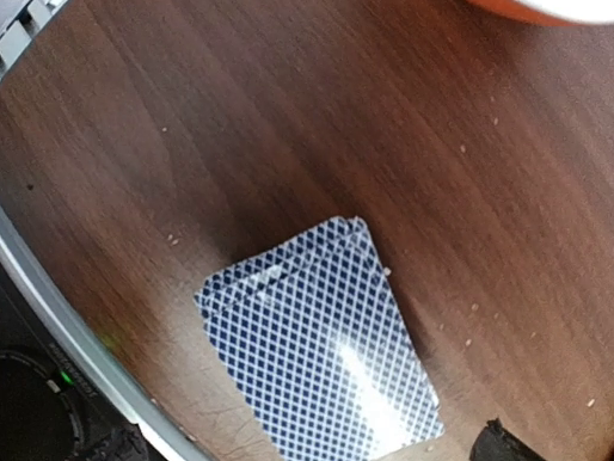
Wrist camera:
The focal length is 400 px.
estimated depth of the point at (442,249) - 16 cm
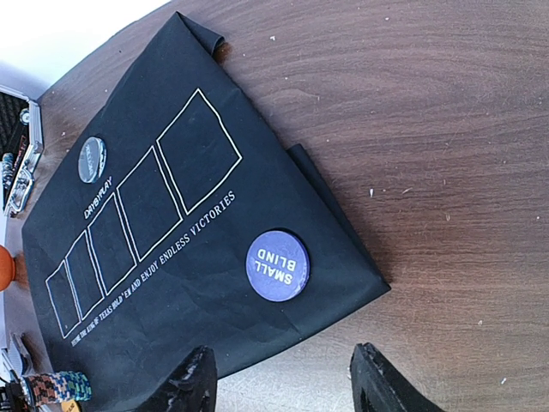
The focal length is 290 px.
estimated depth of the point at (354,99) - 20 cm
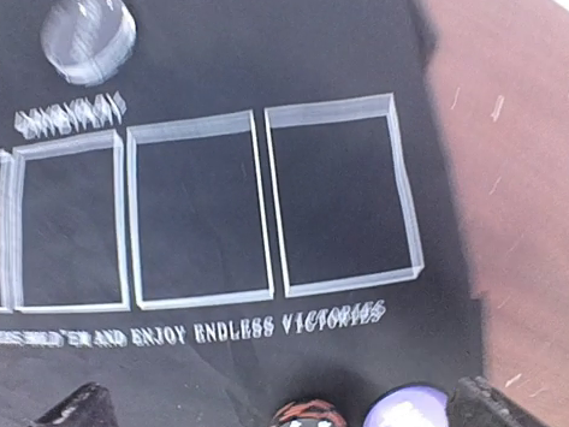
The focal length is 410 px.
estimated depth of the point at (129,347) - 20 cm
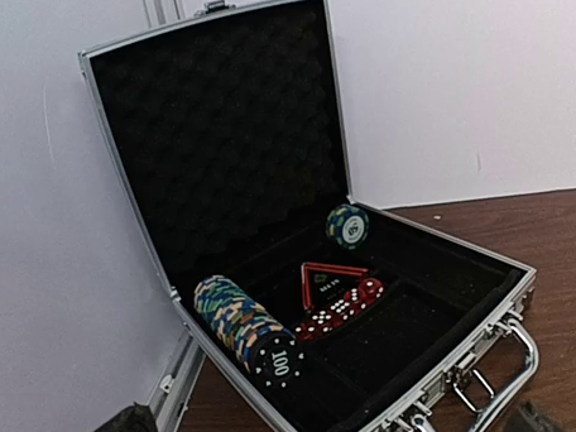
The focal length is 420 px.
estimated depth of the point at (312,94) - 36 cm
